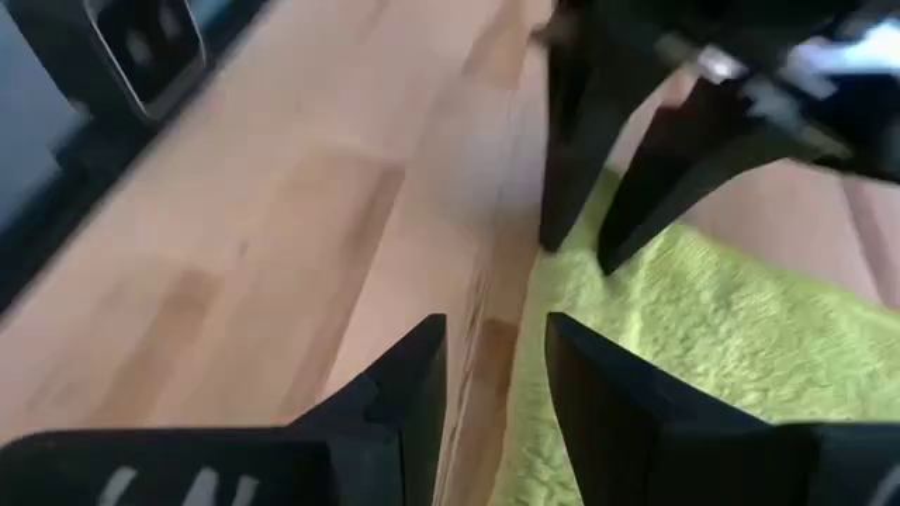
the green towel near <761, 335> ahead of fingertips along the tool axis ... 6.3 cm.
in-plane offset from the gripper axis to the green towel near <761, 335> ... Right by 11.2 cm / down by 3.9 cm.
